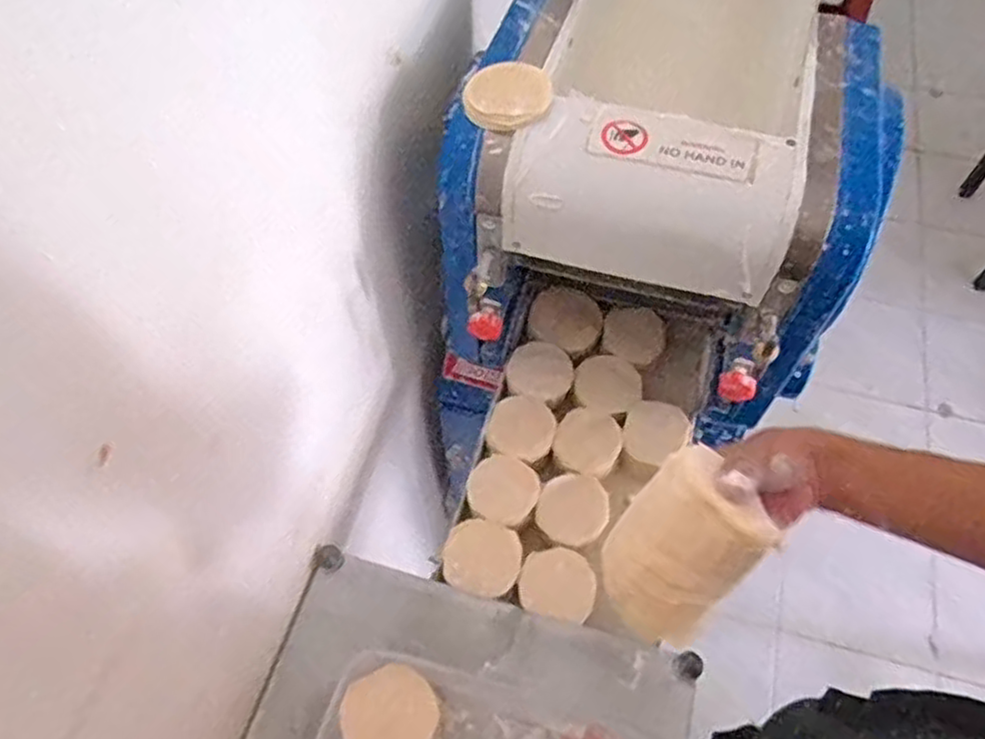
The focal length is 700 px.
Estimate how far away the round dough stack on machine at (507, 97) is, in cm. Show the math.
Edge pixels: (461, 96), (553, 96)
Real size ~ 7.9 cm
Size in pixels = 553 - 461 = 92 px
Distance = focal length * real size / size in pixels = 700 * 7.9 / 92 = 60.1 cm
